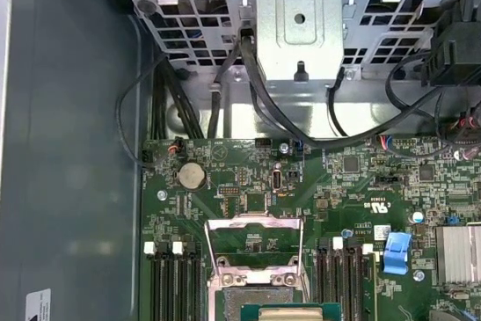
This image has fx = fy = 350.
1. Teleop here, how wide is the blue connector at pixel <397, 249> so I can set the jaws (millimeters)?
roughly 17 mm
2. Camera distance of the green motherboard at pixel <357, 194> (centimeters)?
roughly 26.8 cm
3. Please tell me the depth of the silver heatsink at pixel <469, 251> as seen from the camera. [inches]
roughly 10.0 in
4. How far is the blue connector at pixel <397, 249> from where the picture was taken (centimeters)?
roughly 26.0 cm
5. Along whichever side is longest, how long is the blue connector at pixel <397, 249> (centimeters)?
roughly 3.1 cm
